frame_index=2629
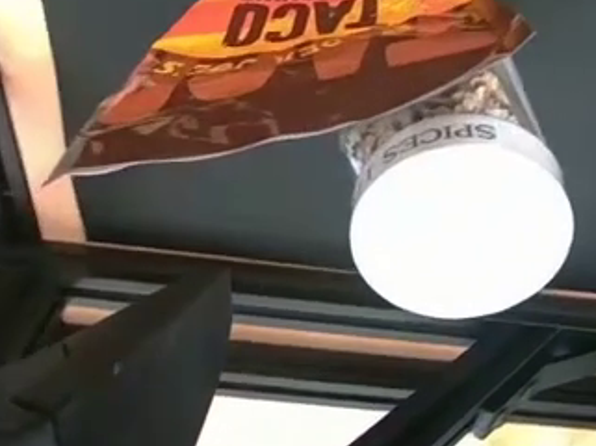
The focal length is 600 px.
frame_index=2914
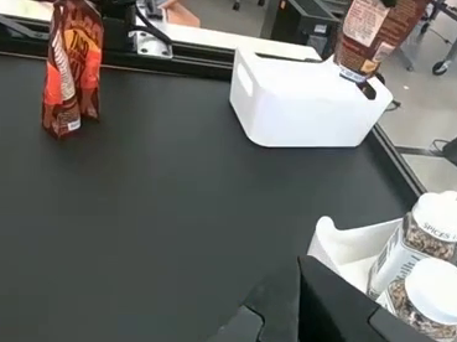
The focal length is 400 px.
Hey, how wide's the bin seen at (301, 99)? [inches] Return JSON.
{"answer_in": 8}

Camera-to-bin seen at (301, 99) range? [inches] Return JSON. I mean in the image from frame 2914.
{"answer_in": 19}

